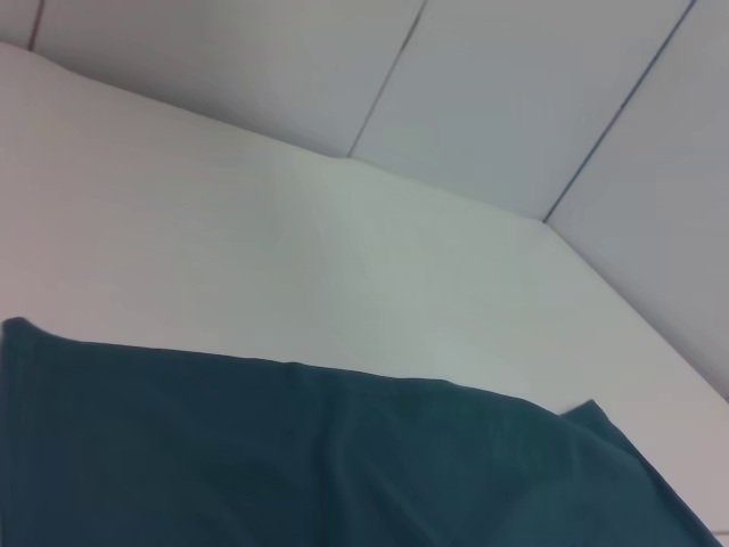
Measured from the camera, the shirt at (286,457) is 40.5 centimeters away.
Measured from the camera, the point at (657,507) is 55.5 centimeters away.
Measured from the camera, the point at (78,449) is 34.4 centimeters away.
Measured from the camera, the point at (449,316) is 68.2 centimeters away.
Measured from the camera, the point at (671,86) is 100.1 centimeters away.
